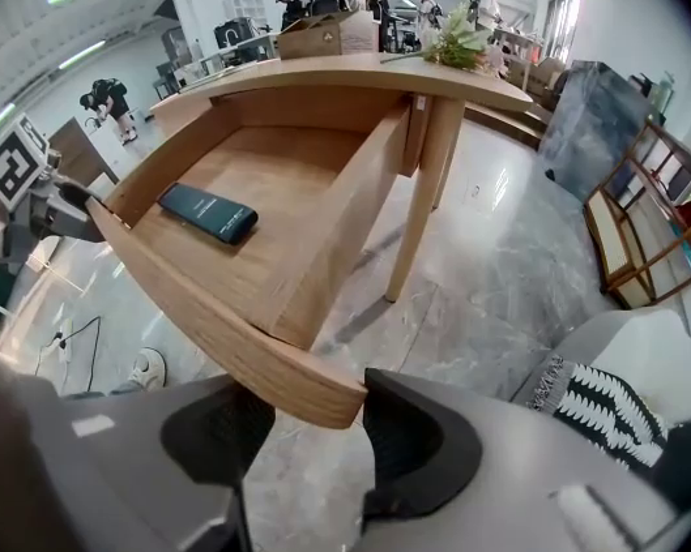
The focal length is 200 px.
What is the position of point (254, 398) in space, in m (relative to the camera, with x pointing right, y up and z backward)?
(-0.036, -0.050, -0.067)

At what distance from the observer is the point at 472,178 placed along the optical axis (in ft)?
2.528

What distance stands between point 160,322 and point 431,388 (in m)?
0.713

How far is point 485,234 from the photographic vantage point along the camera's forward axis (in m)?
0.609

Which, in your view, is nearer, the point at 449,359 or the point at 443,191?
the point at 449,359

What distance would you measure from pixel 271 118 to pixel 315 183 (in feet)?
0.575

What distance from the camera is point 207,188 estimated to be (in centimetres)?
18.1

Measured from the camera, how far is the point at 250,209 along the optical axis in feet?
0.469

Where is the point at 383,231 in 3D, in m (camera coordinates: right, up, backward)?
(0.120, 0.138, -0.606)

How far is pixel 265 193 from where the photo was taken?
169mm

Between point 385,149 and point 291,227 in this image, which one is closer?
point 385,149

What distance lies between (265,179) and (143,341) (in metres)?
0.661

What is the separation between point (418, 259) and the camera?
0.557 meters

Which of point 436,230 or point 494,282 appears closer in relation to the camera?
point 494,282

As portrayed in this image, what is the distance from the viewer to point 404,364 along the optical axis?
0.423 metres

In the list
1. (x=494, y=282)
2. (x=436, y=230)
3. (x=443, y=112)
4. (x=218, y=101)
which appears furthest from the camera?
(x=436, y=230)

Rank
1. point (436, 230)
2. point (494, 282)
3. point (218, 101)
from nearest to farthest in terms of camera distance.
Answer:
point (218, 101)
point (494, 282)
point (436, 230)

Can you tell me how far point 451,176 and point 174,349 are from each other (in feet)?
3.908

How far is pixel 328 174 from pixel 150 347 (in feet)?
2.235

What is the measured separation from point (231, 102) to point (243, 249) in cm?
33.0

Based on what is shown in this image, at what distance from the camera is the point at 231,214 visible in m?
0.141

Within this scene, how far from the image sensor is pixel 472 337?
0.450 metres

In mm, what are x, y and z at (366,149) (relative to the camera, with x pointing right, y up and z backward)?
(16, 86, -120)
